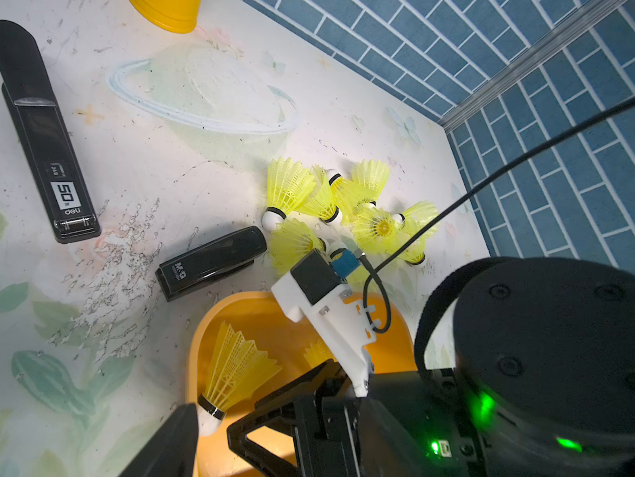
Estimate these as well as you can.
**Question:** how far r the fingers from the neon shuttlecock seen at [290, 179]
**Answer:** 25.5 centimetres

